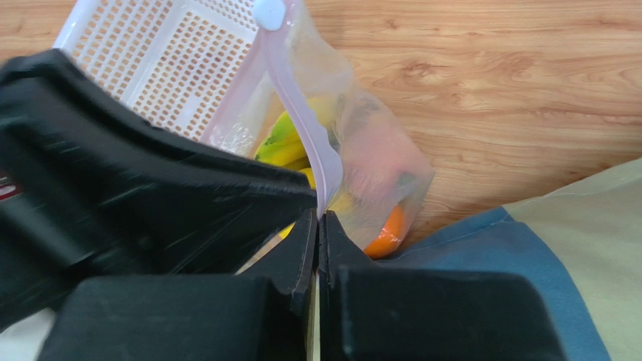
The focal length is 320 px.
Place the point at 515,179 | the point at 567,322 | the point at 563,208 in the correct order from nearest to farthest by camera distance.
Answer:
1. the point at 567,322
2. the point at 563,208
3. the point at 515,179

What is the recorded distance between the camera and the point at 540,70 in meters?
0.388

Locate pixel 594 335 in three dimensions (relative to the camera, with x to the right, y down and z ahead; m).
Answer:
(0.198, 0.111, 0.228)

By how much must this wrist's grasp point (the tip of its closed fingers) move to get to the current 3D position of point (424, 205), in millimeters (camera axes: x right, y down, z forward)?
(135, 15, 253)

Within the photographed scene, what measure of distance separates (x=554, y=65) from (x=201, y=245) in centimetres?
44.9

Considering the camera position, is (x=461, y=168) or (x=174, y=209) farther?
(x=461, y=168)

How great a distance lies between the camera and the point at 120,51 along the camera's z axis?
0.441 metres

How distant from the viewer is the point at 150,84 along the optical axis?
0.478 meters

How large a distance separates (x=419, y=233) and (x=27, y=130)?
388 millimetres

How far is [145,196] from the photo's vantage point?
109mm

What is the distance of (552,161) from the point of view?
379mm

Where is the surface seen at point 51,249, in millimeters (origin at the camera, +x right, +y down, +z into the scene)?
(-79, 21, 95)

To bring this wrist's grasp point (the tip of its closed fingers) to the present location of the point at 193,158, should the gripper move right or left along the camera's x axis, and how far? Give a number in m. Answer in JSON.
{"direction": "left", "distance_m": 0.051}

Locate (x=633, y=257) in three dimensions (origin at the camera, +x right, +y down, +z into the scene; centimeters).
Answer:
(23.5, 5.8, 23.8)

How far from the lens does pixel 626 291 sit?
230 mm

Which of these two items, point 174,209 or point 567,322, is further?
point 567,322

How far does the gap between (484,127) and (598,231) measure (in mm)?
176

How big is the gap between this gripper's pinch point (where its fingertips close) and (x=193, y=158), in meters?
0.059

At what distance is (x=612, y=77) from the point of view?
37.3 centimetres

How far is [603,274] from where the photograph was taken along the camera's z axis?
0.781 feet

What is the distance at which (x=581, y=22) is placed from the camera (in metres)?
0.383

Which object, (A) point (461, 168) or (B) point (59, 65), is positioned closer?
(B) point (59, 65)

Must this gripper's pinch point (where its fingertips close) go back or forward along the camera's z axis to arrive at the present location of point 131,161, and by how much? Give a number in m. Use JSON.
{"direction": "back", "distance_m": 0.046}

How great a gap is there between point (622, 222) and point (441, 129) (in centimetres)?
19.8

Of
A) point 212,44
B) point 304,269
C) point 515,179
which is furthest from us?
point 212,44

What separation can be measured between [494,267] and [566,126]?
0.232 meters
